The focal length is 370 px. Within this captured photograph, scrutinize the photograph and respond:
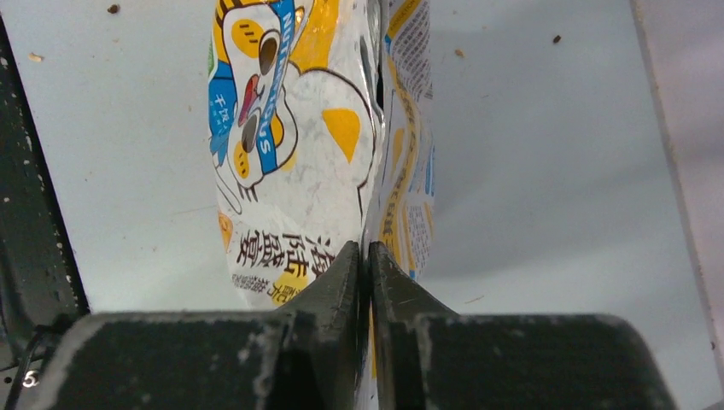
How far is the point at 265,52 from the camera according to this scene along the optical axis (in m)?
0.207

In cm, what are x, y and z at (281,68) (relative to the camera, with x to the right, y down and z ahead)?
(-4.2, -6.9, 18.4)

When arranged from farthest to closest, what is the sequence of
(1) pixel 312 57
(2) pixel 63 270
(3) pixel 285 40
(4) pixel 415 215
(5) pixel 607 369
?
(2) pixel 63 270 → (4) pixel 415 215 → (3) pixel 285 40 → (1) pixel 312 57 → (5) pixel 607 369

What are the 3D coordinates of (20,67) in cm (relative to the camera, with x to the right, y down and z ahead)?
(-32.9, -13.1, 34.7)

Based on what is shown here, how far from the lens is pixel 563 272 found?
0.452 metres

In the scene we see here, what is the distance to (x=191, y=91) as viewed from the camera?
37.5cm

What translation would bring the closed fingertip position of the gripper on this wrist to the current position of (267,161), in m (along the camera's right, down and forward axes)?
(-0.052, -0.042, 0.051)

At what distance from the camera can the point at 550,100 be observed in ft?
1.484

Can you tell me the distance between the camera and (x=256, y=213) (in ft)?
0.720

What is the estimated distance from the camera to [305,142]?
0.571 feet

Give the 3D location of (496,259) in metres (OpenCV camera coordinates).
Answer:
(0.156, 0.064, 0.435)

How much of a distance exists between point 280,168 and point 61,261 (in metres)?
0.302

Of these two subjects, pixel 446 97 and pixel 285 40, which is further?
pixel 446 97

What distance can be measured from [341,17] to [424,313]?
4.84 inches

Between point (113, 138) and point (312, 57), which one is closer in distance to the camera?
point (312, 57)

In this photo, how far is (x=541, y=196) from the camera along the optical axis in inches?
17.63

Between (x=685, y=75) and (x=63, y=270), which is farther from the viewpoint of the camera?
(x=685, y=75)

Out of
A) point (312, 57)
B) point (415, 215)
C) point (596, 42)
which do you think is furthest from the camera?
point (596, 42)

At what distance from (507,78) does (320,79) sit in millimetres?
354

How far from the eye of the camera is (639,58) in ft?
1.570

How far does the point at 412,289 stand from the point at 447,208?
34.2cm

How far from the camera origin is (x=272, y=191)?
7.96 inches

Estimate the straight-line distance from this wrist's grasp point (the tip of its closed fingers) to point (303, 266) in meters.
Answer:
0.053

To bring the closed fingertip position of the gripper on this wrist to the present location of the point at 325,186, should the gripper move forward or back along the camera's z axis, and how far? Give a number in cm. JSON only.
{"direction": "forward", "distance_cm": 1.9}

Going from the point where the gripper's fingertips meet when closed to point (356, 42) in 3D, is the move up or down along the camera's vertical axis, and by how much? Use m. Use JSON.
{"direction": "up", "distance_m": 0.082}

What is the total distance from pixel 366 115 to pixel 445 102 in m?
0.305

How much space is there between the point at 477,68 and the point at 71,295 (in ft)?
1.618
